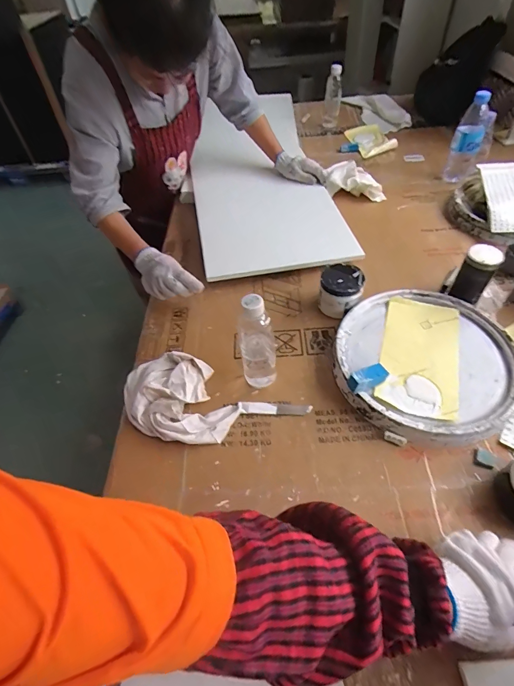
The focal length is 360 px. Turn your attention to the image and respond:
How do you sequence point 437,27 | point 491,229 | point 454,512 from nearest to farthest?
1. point 454,512
2. point 491,229
3. point 437,27

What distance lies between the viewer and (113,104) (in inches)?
26.50

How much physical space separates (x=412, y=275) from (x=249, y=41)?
1878mm

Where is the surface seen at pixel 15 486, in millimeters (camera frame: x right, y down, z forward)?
(-110, 65, 163)

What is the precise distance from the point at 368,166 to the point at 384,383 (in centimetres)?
79.9

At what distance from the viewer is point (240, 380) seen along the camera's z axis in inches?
25.00

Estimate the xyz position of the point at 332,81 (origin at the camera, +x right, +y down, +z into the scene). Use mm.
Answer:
(232, -801, 1099)

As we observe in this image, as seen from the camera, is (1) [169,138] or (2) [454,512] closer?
(2) [454,512]

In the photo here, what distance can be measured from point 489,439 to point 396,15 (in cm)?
177.8

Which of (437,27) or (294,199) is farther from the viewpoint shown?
(437,27)

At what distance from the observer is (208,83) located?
2.657 feet

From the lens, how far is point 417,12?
1420mm

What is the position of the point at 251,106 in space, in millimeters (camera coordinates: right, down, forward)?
(-14, -586, 888)

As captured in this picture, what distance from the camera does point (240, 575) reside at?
0.224m

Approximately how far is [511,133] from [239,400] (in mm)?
1128

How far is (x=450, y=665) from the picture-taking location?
389 millimetres

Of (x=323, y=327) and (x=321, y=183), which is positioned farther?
(x=321, y=183)

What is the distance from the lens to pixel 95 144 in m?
0.730

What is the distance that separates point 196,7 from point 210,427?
663 millimetres

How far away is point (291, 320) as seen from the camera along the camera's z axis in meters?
0.708

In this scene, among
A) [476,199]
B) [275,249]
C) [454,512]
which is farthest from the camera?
[275,249]

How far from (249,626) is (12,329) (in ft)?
5.969

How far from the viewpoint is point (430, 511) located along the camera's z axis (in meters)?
0.480
